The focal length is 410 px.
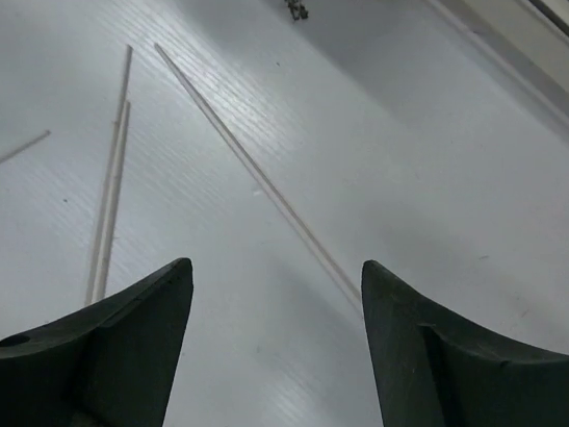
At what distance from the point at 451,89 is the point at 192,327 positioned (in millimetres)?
231

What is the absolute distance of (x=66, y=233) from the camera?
281 mm

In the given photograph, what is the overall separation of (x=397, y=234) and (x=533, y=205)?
8.8cm

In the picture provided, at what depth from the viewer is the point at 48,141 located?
276 millimetres

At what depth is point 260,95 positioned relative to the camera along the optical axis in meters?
0.263

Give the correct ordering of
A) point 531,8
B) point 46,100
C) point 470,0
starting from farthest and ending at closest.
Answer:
point 46,100 > point 470,0 > point 531,8

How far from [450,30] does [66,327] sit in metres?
0.263

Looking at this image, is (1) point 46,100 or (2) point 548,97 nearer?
(2) point 548,97

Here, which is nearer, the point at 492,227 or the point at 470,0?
the point at 470,0

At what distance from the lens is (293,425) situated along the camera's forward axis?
28.2 cm

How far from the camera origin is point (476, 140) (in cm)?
25.6

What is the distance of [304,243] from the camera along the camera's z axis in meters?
0.270

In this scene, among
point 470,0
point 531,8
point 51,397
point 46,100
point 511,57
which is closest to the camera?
point 51,397

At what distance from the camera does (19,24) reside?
0.270 metres

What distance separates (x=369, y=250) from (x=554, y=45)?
0.151 metres

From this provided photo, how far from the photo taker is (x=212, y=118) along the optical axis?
0.875 ft

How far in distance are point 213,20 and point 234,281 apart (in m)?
0.170

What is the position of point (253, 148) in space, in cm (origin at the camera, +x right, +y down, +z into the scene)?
(-2.0, -4.2, 26.7)

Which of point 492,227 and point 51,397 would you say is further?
point 492,227

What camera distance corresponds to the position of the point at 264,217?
270 mm

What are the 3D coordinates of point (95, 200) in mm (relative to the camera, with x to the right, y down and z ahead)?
(-128, -9, 277)

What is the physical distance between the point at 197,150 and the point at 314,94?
8.5 centimetres

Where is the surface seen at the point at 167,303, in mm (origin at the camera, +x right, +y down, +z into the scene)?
(-34, 26, 120)
